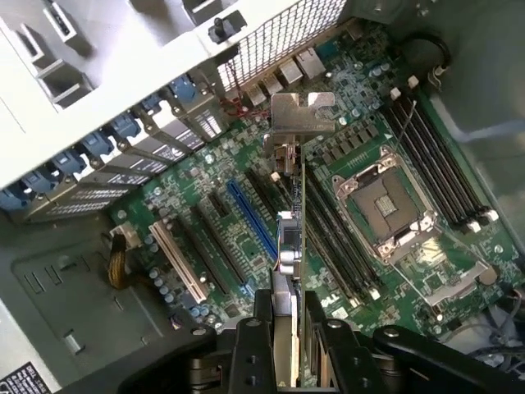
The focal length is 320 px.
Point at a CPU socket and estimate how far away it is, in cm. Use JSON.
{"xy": [392, 215], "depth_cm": 31.1}
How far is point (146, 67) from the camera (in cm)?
15.8
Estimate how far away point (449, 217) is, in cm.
30.9
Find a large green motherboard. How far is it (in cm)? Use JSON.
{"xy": [208, 225], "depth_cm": 30.3}
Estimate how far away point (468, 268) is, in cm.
31.5
